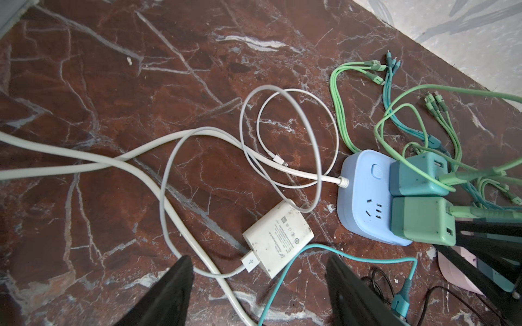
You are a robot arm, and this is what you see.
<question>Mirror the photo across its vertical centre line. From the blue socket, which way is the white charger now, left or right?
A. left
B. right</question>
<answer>B</answer>
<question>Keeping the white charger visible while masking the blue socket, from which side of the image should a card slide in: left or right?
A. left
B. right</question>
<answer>B</answer>
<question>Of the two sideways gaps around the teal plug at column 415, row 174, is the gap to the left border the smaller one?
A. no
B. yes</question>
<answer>A</answer>
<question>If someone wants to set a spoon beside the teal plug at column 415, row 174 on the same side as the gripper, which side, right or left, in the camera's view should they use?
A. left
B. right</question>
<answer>A</answer>
